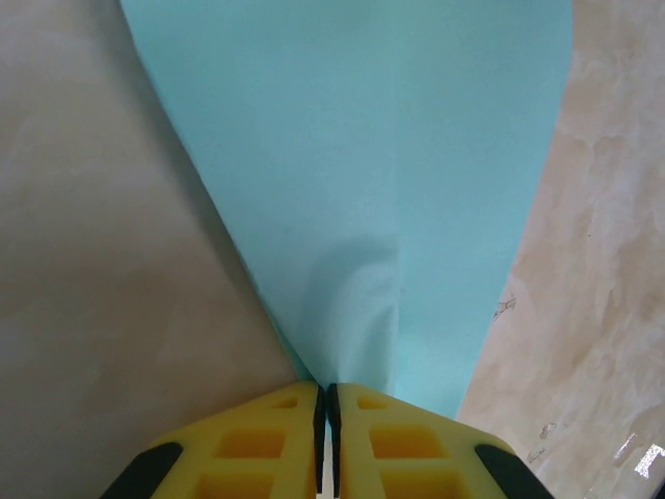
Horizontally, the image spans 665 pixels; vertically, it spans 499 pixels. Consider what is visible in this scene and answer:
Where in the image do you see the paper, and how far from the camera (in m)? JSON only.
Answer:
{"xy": [416, 156], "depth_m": 0.093}

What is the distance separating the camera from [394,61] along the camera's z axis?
0.085m

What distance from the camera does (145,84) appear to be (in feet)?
0.209

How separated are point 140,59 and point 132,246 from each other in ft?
0.097

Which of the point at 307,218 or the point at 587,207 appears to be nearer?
the point at 307,218

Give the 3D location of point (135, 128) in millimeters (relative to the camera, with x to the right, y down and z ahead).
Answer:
(-30, -20, 64)

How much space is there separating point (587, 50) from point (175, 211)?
0.420 feet

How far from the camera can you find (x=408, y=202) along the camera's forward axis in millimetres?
94

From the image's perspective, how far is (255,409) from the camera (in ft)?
0.249

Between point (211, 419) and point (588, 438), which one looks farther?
point (588, 438)

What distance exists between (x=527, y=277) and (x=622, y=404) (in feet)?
0.401

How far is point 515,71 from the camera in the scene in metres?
0.102

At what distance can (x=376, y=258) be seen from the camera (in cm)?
9.3

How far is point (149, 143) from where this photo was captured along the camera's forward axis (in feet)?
0.216

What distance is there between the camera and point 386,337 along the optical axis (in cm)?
10.0

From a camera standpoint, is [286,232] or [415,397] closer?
[286,232]

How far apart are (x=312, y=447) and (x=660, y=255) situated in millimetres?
194

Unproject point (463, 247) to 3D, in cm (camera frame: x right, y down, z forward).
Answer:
(3.6, -0.1, 10.8)
